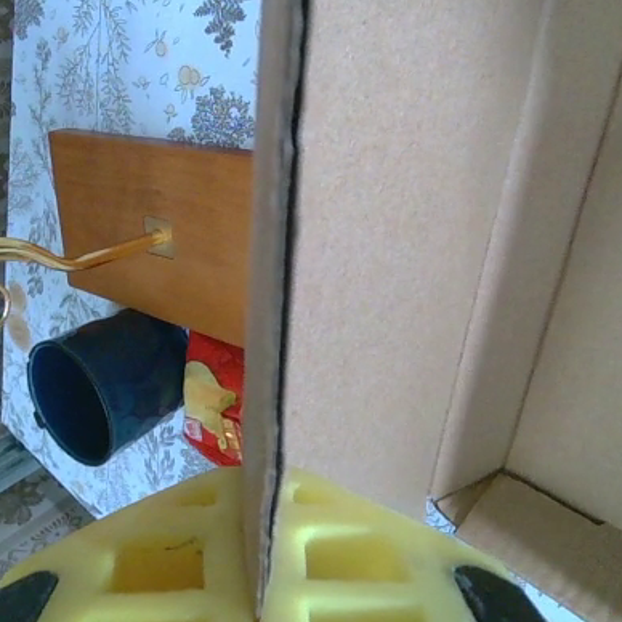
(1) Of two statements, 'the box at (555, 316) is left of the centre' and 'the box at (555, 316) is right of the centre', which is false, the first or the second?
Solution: the first
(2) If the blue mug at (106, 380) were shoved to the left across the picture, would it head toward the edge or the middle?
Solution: the edge
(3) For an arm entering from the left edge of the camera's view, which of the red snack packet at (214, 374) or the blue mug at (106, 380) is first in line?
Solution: the blue mug
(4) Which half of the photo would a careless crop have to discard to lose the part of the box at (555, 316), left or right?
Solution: right
